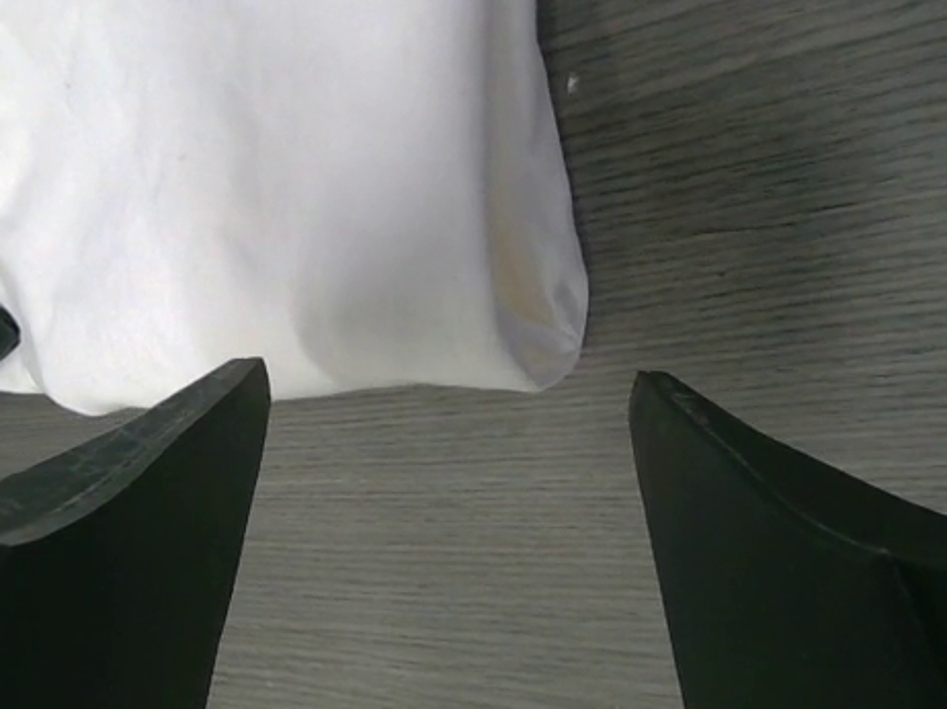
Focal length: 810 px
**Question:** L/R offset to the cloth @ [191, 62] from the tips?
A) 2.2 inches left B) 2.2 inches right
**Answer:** A

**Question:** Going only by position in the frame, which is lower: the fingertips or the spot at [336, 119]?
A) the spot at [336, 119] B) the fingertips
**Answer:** B

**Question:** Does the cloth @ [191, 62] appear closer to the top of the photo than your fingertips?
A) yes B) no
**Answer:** A

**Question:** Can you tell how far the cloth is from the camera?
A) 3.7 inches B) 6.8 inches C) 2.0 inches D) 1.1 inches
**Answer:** B

